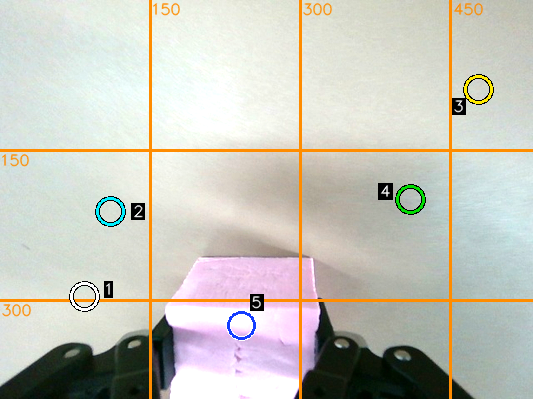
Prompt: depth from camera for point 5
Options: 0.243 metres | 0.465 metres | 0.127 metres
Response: 0.127 metres

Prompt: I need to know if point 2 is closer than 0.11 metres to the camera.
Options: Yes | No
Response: No

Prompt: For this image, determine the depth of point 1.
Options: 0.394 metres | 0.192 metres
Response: 0.192 metres

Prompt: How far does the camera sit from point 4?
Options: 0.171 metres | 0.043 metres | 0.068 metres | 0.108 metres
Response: 0.171 metres

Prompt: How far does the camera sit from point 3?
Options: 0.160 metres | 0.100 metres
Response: 0.160 metres

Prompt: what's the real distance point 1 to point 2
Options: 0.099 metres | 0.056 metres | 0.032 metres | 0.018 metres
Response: 0.056 metres

